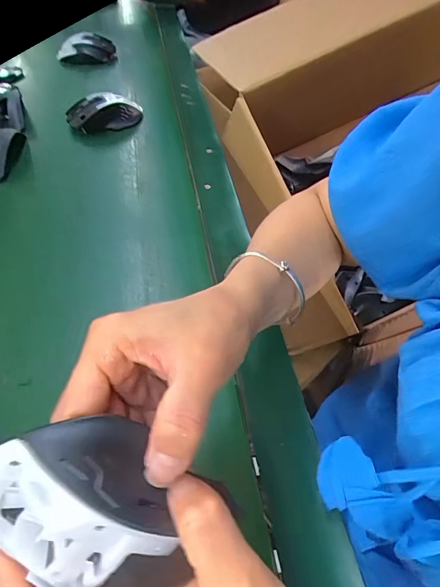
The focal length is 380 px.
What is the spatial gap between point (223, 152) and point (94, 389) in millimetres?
457

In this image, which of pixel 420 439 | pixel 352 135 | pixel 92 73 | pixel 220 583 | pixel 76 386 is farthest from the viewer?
pixel 92 73

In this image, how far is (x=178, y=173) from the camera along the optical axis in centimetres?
55.0

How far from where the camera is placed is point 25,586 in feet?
0.48

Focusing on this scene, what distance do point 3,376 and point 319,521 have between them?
0.28 metres

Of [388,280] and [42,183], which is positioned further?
[42,183]

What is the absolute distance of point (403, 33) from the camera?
569 millimetres

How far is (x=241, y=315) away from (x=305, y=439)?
157 mm

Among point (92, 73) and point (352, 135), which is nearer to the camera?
point (352, 135)

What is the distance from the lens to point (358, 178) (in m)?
0.27

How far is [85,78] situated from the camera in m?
0.74

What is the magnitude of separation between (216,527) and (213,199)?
40.7cm

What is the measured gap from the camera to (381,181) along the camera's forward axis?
25.5cm

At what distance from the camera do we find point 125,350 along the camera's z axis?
17.3cm

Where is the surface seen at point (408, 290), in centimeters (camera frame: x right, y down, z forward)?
(12.9, -0.2, 25.9)

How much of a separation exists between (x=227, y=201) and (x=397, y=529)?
1.241 ft

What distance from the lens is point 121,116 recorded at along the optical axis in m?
0.58

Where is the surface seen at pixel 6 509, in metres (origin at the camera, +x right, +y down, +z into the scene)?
(-0.082, 0.083, 0.146)

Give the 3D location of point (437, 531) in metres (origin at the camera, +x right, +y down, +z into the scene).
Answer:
(0.123, 0.134, 0.215)

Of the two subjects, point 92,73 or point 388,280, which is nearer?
point 388,280

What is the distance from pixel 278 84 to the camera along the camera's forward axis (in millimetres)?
522

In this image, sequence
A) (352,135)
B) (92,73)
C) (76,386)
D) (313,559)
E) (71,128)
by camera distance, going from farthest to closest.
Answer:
(92,73) → (71,128) → (352,135) → (313,559) → (76,386)

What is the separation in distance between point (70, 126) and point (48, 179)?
5.07 inches
